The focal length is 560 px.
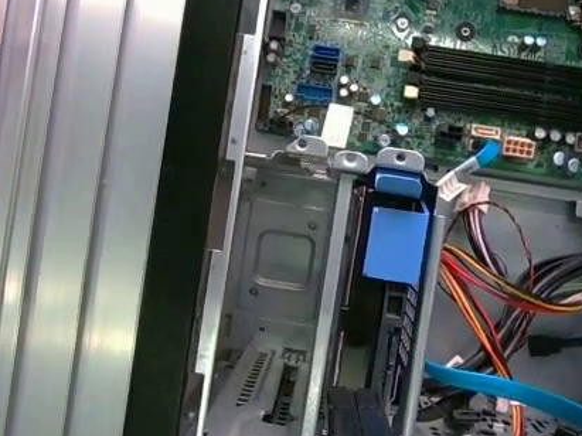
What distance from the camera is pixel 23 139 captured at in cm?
37.8

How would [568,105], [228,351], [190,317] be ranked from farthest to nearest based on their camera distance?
[228,351], [568,105], [190,317]

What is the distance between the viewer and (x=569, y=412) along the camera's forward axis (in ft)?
0.682

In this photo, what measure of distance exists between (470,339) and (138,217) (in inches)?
9.08

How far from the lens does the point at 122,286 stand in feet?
1.241

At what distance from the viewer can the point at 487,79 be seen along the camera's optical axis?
32.9cm

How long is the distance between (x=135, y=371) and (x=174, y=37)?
9.60 inches

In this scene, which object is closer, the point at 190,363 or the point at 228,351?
the point at 190,363

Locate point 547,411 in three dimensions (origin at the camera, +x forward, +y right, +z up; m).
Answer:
(0.220, 0.102, -0.077)

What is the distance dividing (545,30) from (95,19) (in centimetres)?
28.8

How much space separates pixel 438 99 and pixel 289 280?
14.6 centimetres

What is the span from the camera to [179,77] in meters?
0.191

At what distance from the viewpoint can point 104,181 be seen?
1.232 ft

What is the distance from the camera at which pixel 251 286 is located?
0.365m

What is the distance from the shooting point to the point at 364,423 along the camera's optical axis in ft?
0.425

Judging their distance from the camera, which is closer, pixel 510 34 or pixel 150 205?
pixel 510 34

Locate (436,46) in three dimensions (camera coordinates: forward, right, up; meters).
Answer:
(0.329, 0.088, 0.103)

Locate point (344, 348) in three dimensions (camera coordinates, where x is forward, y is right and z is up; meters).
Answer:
(0.212, 0.020, -0.049)

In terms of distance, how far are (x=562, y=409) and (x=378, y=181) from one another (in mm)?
115

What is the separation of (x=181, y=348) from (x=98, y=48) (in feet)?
0.828

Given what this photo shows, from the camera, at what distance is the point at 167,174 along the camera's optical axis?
0.193 metres

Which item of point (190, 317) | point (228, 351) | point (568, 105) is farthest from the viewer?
point (228, 351)

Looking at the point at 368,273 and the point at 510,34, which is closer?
the point at 368,273
